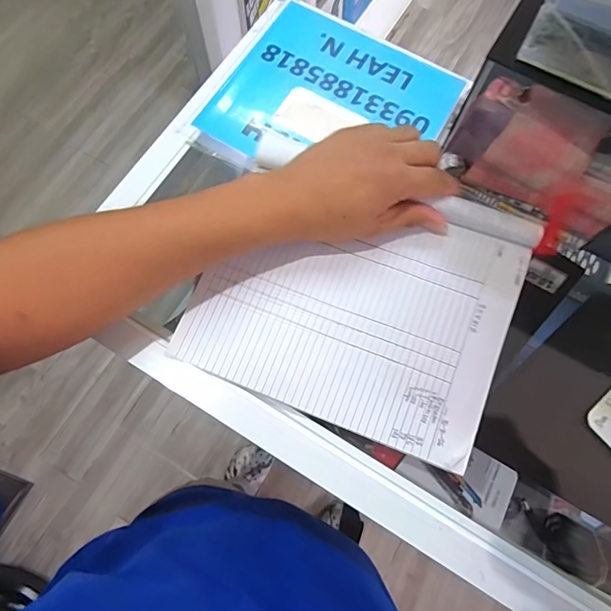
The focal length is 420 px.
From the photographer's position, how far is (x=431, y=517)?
1.029 feet

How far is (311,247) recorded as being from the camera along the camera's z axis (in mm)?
362

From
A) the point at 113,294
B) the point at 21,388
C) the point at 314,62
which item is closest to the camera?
the point at 113,294

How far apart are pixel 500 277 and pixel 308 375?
17.6 cm

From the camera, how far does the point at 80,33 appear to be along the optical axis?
1.623 metres

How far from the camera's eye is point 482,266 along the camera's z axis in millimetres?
353

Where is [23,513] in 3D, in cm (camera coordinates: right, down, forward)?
(-80.5, 59.5, 121.2)

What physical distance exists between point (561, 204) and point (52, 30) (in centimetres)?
197.7

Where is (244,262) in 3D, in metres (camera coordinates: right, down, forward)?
(-0.051, -0.036, 0.359)

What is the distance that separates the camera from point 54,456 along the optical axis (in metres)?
1.280

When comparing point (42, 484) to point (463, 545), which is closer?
point (463, 545)

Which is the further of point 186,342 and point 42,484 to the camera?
point 42,484

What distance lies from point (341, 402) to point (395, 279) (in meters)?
0.111

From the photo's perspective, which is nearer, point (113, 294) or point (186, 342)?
point (113, 294)

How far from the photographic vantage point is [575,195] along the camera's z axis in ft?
1.053

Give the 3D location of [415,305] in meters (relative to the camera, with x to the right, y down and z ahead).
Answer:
(0.091, 0.000, 0.351)

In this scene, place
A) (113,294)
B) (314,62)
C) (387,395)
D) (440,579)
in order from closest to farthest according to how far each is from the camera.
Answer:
(113,294)
(387,395)
(314,62)
(440,579)

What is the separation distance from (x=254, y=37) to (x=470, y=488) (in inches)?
22.72

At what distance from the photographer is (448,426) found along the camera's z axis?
326 mm

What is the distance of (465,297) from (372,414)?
123mm

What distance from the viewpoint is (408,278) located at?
0.356 metres

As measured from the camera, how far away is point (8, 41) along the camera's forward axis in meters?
1.578

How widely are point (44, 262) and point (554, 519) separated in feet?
1.989
